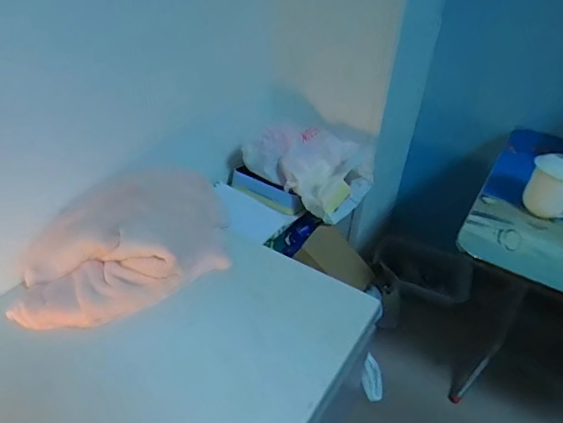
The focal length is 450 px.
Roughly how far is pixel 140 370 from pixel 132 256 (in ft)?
0.55

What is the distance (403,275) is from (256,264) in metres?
0.80

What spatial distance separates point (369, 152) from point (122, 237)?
596mm

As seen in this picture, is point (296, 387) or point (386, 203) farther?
point (386, 203)

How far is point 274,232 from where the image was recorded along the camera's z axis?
98.2 centimetres

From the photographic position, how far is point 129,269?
688 mm

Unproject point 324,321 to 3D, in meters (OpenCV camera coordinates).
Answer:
(0.065, 0.167, 0.683)

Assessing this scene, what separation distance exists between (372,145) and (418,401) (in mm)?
617

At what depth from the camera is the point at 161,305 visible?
68.6 cm

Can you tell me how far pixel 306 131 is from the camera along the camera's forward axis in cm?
101.4

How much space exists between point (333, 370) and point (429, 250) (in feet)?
2.52

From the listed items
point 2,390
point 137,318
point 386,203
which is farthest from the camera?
point 386,203

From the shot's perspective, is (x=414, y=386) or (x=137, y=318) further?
(x=414, y=386)

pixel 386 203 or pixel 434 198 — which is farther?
pixel 386 203

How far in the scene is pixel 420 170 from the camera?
1.29 meters

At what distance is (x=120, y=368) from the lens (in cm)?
60.8

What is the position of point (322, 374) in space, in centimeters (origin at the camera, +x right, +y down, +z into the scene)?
(5.7, 22.5, 62.1)

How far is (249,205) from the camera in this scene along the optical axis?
1.04m

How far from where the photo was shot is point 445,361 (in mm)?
1139

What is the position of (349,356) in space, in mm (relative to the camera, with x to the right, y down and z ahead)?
(100, 213, 660)

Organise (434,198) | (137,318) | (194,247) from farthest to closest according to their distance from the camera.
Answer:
(434,198), (194,247), (137,318)

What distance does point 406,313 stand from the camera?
121.2 centimetres

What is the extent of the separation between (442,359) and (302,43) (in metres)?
0.84
